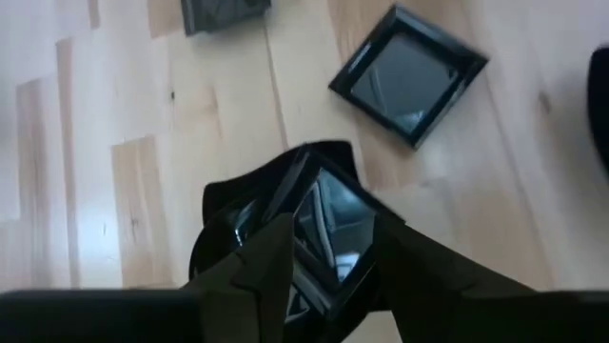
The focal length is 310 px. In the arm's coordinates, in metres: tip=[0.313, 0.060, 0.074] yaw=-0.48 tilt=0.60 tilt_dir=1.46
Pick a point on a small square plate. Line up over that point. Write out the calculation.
Small square plate: pixel (411, 70)
Where the gripper would land: (347, 227)
Gap right in the image ≈ 0.036 m
Gap up in the image ≈ 0.089 m
Image right, in the arm's axes = (cos(yaw), sin(yaw)) = (cos(-0.48), sin(-0.48)) = (0.887, -0.462)
Image up, in the arm's axes = (-sin(yaw), cos(yaw)) = (0.462, 0.887)
Move = gap right × image right + gap up × image up = 0.036 × (0.887, -0.462) + 0.089 × (0.462, 0.887) = (0.073, 0.062) m
Goal = tip + move = (0.313, 0.060) + (0.073, 0.062) = (0.386, 0.122) m
Distance to move = √(0.073² + 0.062²) = 0.096 m
Lined up before moving (within 0.02 m)? 0.096 ≥ 0.02, so no
